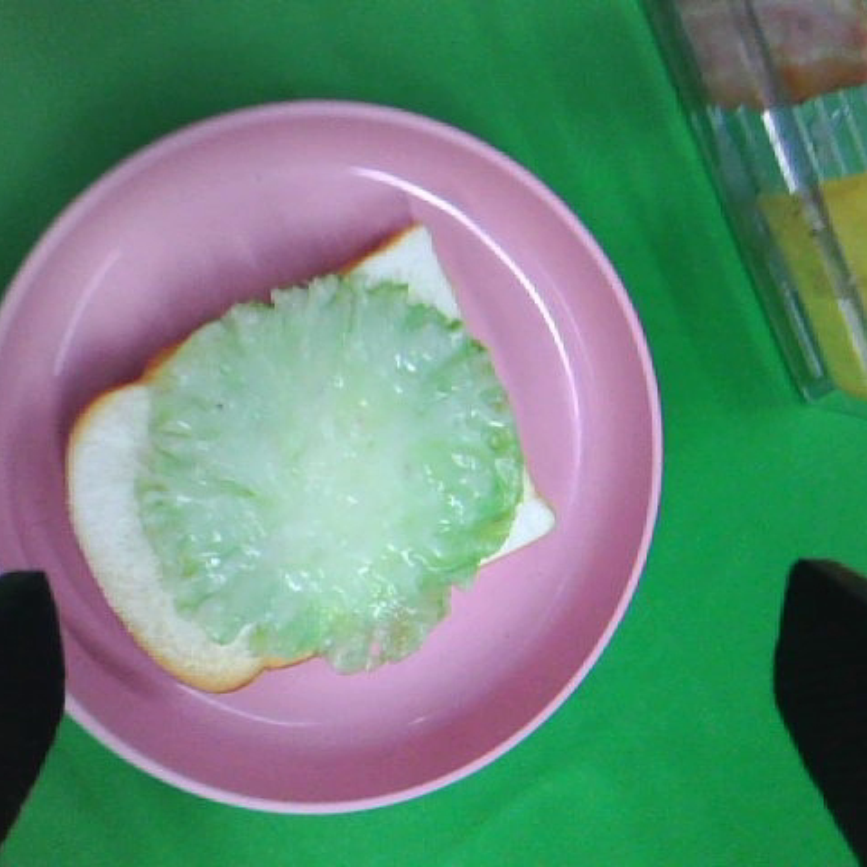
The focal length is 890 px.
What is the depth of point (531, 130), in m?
0.31
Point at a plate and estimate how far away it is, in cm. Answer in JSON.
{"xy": [255, 199], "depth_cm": 27.2}
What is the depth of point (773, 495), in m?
0.35
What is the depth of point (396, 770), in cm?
28.2
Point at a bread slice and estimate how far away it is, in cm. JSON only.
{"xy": [111, 432], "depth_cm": 25.0}
